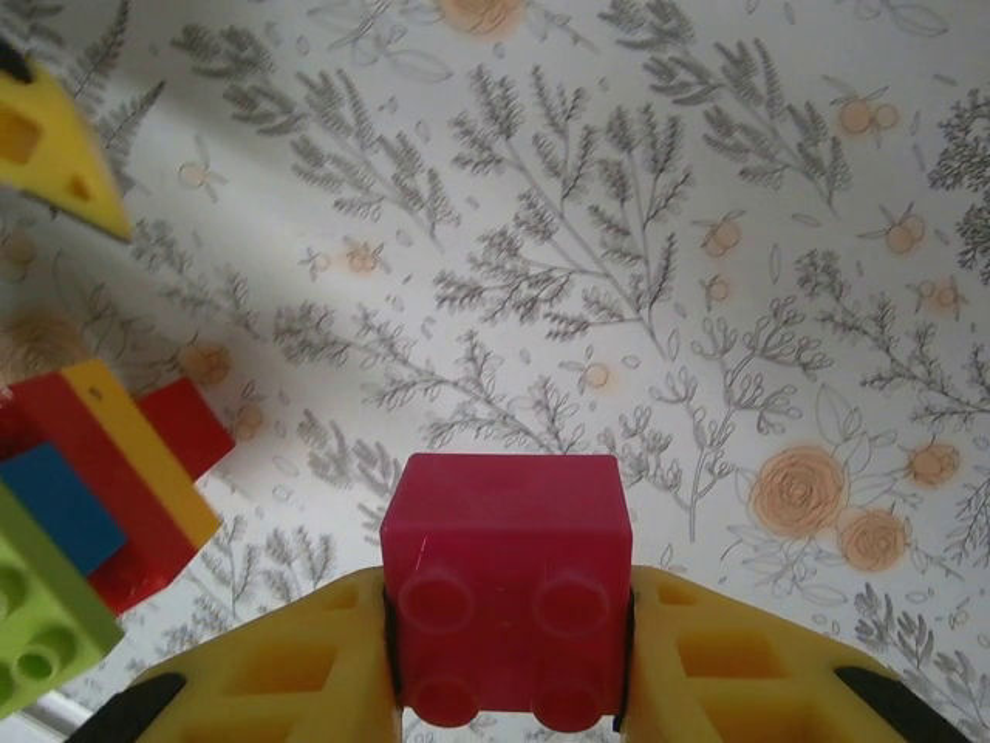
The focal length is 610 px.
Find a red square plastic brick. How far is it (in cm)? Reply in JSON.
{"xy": [506, 548], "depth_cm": 7.5}
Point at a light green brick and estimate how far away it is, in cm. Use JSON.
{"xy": [59, 630], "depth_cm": 12.6}
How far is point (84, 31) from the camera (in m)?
0.197
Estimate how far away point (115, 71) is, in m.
0.199
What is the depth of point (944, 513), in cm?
24.6
